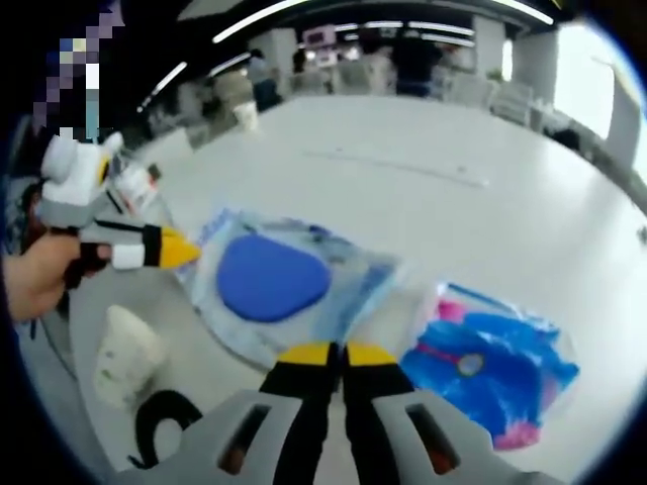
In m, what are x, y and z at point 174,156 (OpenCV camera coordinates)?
(-1.394, -0.801, 1.380)

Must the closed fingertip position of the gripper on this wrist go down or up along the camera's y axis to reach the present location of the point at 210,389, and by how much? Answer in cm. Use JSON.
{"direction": "down", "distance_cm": 5.3}

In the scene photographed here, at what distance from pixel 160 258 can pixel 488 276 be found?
0.291 meters

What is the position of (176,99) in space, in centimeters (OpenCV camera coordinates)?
(-318.3, -300.5, 267.8)

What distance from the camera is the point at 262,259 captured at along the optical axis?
0.584ft

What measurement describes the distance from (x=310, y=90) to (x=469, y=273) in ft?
9.168

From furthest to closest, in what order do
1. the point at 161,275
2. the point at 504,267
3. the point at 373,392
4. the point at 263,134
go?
1. the point at 263,134
2. the point at 161,275
3. the point at 504,267
4. the point at 373,392

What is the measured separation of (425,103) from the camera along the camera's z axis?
1.864ft

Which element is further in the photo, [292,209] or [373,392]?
[292,209]

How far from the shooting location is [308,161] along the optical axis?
32.2cm

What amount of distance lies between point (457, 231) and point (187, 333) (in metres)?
0.274

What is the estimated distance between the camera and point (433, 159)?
287 mm

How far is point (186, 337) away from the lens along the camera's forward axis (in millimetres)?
146

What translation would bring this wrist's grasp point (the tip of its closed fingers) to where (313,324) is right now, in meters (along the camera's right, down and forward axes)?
(-0.024, -0.002, 0.012)

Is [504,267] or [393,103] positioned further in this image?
[393,103]

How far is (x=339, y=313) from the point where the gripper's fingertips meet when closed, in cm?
1.8

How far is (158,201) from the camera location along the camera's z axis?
0.227 m

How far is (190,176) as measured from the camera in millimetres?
390

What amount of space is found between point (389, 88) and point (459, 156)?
2323mm

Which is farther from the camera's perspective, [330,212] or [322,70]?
[322,70]

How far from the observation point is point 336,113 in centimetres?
51.8

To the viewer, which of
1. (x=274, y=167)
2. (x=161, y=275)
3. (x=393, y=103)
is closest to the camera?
(x=161, y=275)

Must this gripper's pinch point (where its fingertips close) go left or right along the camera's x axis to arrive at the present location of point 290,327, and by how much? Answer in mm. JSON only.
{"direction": "left", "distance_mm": 41}

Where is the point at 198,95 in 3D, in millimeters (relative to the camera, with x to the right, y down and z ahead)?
(-2776, -3139, 2939)

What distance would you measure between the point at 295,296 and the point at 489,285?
0.160 m

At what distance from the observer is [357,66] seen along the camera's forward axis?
164.6 centimetres

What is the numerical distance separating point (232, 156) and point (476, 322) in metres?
0.508
